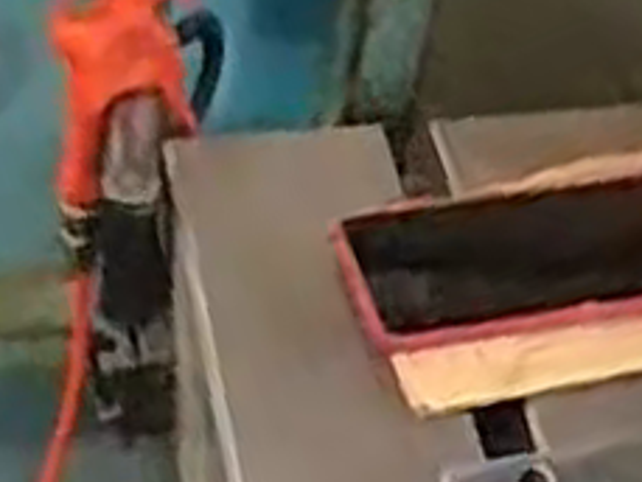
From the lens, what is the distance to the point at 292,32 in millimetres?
1253

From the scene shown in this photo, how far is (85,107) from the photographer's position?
92.4 centimetres

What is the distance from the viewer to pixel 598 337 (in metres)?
0.82

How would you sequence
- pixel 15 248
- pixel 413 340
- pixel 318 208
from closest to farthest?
pixel 413 340 < pixel 318 208 < pixel 15 248

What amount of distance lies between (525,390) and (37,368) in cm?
68.3

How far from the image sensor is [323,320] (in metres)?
0.84

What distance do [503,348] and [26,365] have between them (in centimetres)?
67.8

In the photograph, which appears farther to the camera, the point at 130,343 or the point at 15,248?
the point at 15,248

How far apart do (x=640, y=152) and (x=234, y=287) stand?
0.21m

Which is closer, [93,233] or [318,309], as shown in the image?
[318,309]

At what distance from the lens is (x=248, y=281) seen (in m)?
0.86

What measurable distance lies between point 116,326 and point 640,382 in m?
0.26

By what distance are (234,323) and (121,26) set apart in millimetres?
153

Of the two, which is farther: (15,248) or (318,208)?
(15,248)

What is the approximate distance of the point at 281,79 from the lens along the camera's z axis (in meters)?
1.29

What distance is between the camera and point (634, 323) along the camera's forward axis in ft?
2.71

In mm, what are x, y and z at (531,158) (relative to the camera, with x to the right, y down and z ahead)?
(101, -40, 920)

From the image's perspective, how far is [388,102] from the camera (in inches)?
51.34

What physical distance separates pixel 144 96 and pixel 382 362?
18.5cm

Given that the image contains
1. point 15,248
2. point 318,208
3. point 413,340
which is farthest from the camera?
point 15,248

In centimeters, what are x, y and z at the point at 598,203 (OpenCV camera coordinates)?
(12.5, -1.7, 86.6)

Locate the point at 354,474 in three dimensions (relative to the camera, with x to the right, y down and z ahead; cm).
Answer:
(1.4, 9.9, 79.7)

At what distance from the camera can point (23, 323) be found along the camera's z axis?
4.548ft
